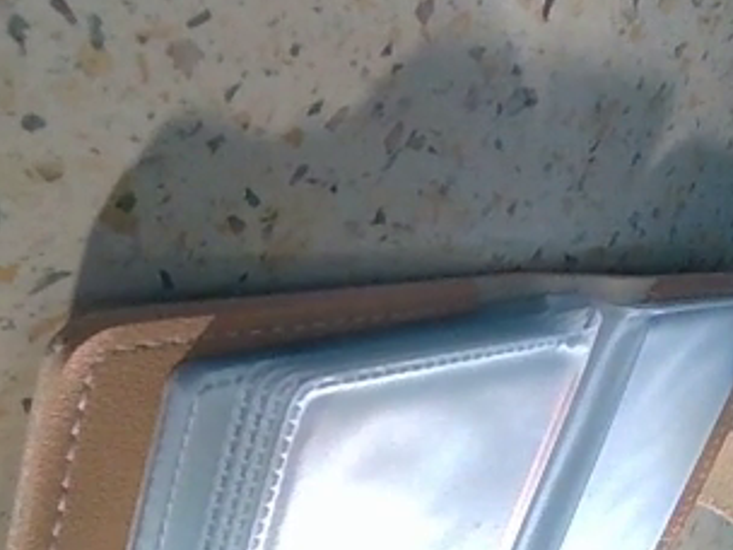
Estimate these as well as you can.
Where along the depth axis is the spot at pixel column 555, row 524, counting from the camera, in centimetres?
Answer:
15.4
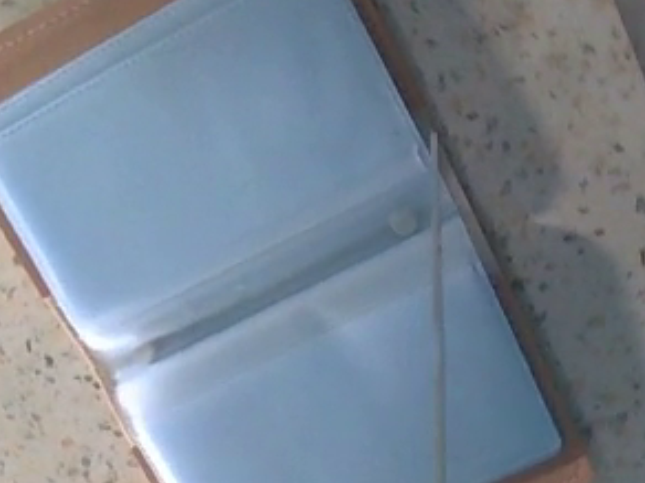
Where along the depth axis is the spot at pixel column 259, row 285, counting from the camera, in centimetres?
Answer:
20.8
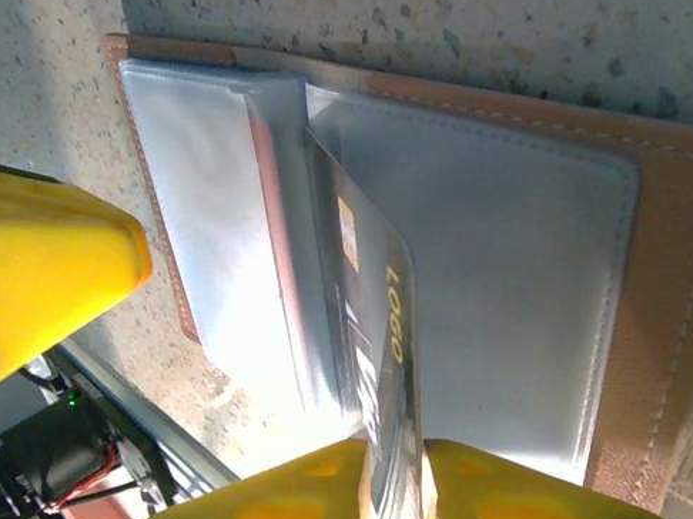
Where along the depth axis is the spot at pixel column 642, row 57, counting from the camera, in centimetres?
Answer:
6.6
